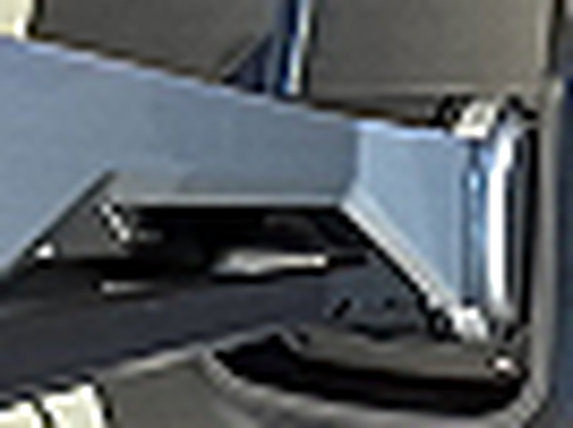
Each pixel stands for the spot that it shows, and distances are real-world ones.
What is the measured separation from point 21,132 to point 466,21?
0.353m

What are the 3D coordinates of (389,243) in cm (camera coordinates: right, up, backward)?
(4.0, -1.2, -29.5)

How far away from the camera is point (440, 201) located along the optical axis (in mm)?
313

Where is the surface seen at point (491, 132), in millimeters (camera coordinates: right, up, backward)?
(92, 37, -336)

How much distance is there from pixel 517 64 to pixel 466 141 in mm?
125

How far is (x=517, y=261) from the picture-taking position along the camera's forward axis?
0.340 metres

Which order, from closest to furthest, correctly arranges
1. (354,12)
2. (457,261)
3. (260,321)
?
(260,321) < (457,261) < (354,12)

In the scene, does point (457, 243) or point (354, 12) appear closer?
point (457, 243)

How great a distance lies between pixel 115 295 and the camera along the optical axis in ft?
0.676

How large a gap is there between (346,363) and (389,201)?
220 millimetres

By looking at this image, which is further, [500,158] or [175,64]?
[175,64]

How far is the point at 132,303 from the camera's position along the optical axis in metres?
0.204

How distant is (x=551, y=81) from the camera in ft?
1.157

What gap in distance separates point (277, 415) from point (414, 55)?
23.5cm

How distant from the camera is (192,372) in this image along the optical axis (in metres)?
0.506

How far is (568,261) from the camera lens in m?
0.363

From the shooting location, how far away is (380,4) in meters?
0.500

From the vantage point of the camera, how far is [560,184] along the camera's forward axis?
0.355m

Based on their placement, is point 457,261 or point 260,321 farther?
point 457,261

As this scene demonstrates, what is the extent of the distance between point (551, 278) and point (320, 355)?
0.185m

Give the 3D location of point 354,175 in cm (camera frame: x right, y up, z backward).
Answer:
(2.4, 1.3, -26.9)

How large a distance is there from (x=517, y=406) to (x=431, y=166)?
5.13 inches

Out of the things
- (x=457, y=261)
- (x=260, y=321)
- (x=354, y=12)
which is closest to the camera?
(x=260, y=321)
